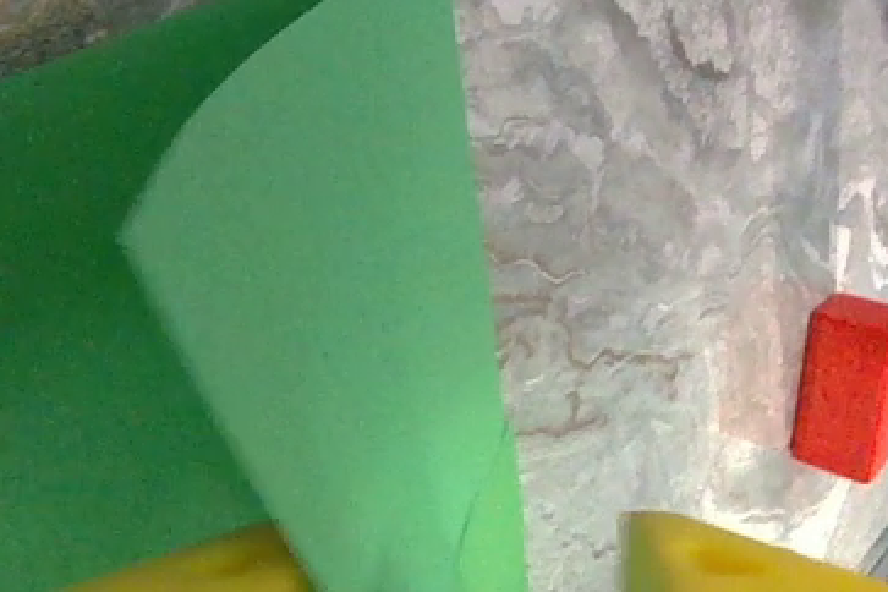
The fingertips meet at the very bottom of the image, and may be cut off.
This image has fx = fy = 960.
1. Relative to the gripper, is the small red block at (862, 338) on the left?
nope
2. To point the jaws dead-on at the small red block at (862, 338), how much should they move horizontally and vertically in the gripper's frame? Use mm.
Go 139 mm right and 116 mm down.
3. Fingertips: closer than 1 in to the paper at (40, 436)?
nope
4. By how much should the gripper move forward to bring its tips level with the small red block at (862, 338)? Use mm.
It's 217 mm.
